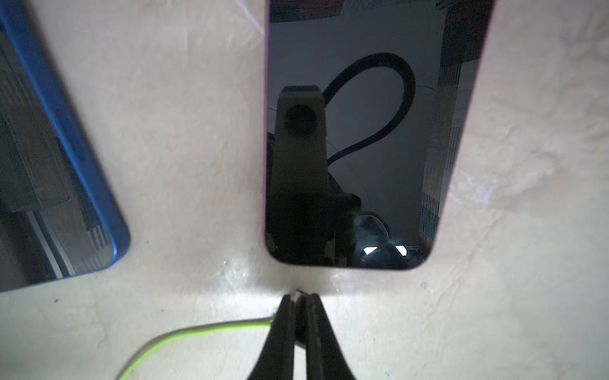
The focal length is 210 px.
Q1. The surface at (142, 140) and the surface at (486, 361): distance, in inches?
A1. 8 in

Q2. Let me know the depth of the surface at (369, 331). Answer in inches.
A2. 4 in

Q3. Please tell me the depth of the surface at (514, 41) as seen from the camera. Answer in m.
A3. 0.08 m

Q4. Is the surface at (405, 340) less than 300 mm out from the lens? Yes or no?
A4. yes

